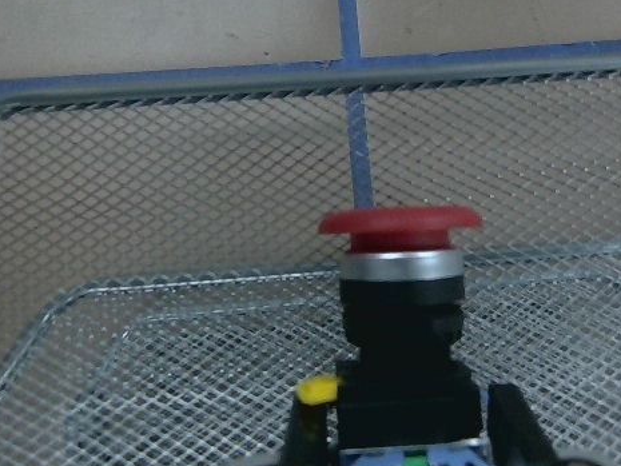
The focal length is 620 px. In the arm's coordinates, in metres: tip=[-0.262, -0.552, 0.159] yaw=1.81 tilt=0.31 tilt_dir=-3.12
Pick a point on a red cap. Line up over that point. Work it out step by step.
Red cap: pixel (377, 228)
Spot straight below the gripper: (406, 423)
Offset right in the image ≈ -0.008 m
Offset up in the image ≈ 0.048 m
Image right, in the arm's axes = (cos(yaw), sin(yaw)) = (cos(1.81), sin(1.81)) = (-0.237, 0.972)
Image up, in the arm's axes = (-sin(yaw), cos(yaw)) = (-0.972, -0.237)
Move = offset right × image right + offset up × image up = -0.008 × (-0.237, 0.972) + 0.048 × (-0.972, -0.237) = (-0.045, -0.019) m
Target = tip + move = (-0.262, -0.552) + (-0.045, -0.019) = (-0.307, -0.571) m
Length of the move = √((-0.045)² + (-0.019)²) = 0.049 m
Lined up before the move (within 0.02 m)? 0.049 ≥ 0.02, so no
